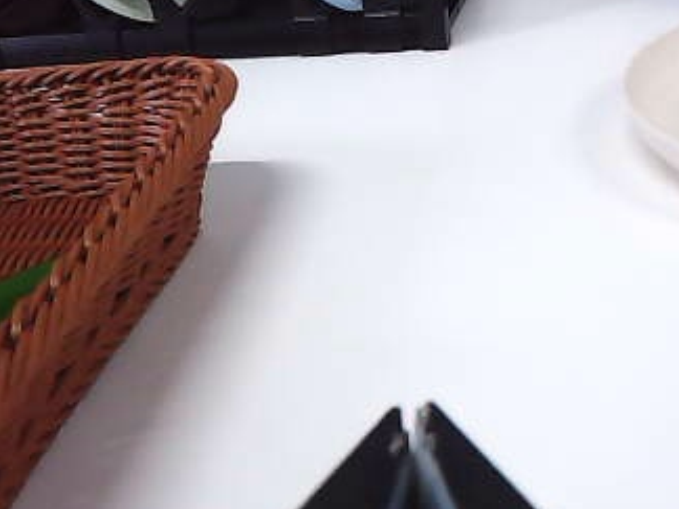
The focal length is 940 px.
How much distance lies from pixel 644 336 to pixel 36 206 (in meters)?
0.291

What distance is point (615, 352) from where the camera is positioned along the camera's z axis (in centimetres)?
31.2

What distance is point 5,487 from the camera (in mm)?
292

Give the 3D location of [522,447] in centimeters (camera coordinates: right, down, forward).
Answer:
(5.6, 5.9, 28.3)

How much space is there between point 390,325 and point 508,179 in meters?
0.117

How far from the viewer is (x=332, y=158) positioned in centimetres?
48.5

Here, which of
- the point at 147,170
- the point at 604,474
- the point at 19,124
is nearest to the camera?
the point at 604,474

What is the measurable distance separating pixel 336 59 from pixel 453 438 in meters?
0.511

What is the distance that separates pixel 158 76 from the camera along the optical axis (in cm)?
42.9

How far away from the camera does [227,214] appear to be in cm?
44.9

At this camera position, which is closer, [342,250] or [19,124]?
[342,250]

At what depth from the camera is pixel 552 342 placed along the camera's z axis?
32.3cm

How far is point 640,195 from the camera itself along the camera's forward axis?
1.296 feet

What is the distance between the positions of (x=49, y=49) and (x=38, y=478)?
1.394ft

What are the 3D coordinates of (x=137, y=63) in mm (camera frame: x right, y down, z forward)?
(-90, -85, 431)

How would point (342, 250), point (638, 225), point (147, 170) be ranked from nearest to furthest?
point (147, 170)
point (638, 225)
point (342, 250)

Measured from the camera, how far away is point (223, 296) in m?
0.389

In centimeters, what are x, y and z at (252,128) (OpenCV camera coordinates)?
(-4.8, -7.1, 53.4)

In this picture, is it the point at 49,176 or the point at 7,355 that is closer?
the point at 7,355

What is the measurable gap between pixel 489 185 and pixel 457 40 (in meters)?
0.202

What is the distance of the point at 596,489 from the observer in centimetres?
26.4

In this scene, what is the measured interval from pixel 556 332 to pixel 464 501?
0.237 m
